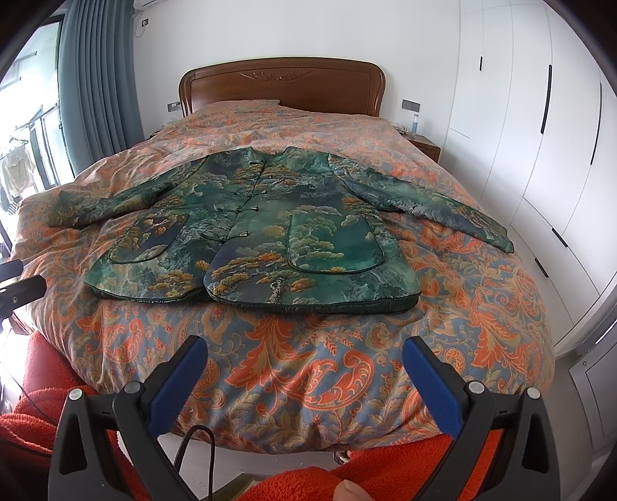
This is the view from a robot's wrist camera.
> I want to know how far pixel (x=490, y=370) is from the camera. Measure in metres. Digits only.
0.196
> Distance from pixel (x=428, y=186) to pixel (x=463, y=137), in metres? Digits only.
1.621
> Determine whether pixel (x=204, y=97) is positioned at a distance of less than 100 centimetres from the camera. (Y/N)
N
